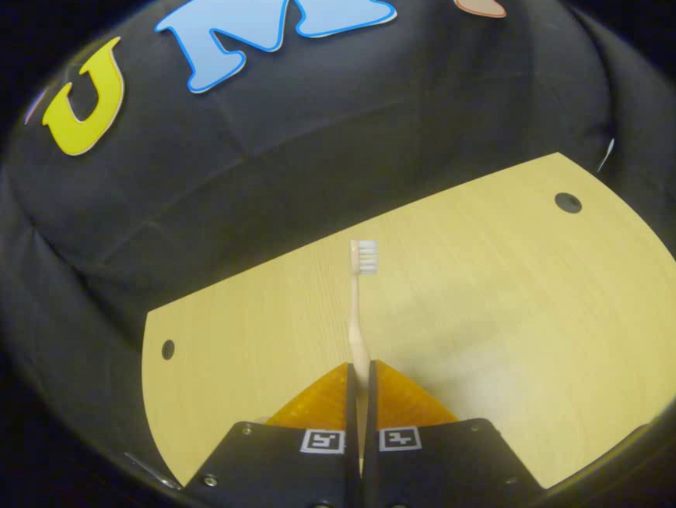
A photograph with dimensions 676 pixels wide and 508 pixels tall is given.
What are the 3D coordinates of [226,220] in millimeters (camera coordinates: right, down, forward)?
(-241, -79, 495)

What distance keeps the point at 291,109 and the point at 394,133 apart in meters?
0.190

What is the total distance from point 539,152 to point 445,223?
16.67 inches

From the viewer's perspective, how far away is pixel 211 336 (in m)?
0.409

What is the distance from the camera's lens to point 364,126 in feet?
1.249

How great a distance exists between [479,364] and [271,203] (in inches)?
18.49

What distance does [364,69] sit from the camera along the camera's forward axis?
0.970ft

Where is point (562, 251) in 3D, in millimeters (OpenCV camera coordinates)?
(337, -4, 264)

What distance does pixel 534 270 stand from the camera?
272 millimetres

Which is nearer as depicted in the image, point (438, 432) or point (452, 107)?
point (438, 432)

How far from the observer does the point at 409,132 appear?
0.397 meters

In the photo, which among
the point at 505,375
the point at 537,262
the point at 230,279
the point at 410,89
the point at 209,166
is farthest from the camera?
the point at 230,279

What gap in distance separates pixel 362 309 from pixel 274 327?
0.489ft

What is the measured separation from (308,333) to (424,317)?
0.553 ft

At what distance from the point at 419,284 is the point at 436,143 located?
1.050 ft

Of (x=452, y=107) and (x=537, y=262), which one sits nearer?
(x=537, y=262)

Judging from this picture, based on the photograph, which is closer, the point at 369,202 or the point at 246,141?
the point at 246,141

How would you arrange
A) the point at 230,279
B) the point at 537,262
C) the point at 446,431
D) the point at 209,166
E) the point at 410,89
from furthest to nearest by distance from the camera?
1. the point at 230,279
2. the point at 209,166
3. the point at 410,89
4. the point at 537,262
5. the point at 446,431

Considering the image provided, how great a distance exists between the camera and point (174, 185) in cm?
41.2

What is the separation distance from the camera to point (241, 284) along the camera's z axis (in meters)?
0.467

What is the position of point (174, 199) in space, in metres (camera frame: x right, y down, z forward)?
(-0.350, -0.129, 0.434)

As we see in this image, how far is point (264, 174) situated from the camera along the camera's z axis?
1.411 feet

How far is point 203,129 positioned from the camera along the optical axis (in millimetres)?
343
